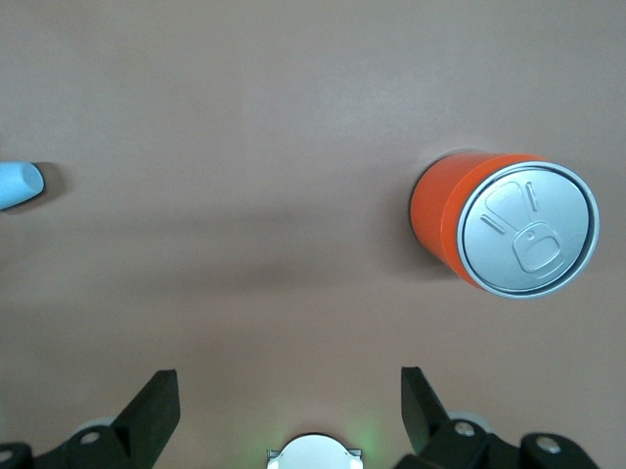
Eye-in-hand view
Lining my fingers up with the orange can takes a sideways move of 9.3 in to the right.
